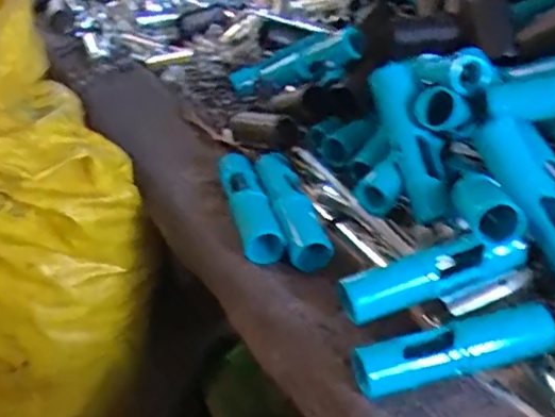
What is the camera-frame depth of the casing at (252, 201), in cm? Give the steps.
Opposite edges: (233, 153), (270, 263)
Physical size across the view: about 9.3 cm
Apparent size = sqrt((270 - 233)^2 + (263 - 153)^2) = 116 px
Focal length: about 630 px
Distance from the camera = focal length * physical size / apparent size = 630 * 9.3 / 116 = 50.5 cm
